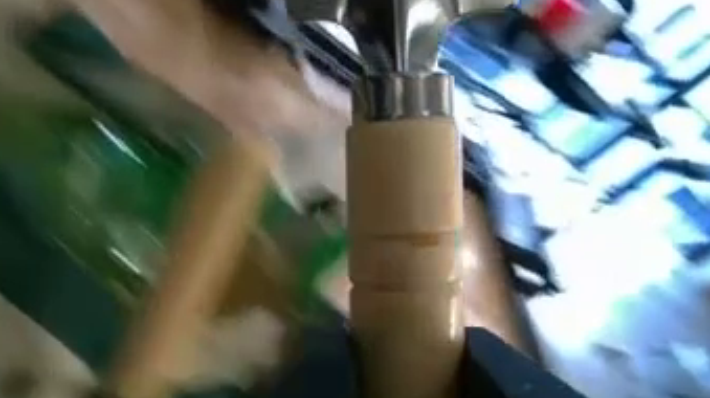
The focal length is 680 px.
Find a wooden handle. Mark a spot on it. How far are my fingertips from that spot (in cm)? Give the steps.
Where the fingertips would meet: pixel (417, 352), depth ≈ 10.9 cm
Wooden handle: pixel (405, 164), depth ≈ 9.0 cm
Ahead = object depth - fingertip depth = 9.0 - 10.9 = -1.9 cm
Right of the fingertips ≈ -0.3 cm
Down from the fingertips ≈ -2.8 cm
Total distance = sqrt(ahead^2 + right^2 + down^2) = sqrt((-1.9)^2 + (-0.3)^2 + (-2.8)^2) = 3.4 cm
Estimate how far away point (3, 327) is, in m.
0.177
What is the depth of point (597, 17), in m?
2.348
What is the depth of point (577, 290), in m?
3.500
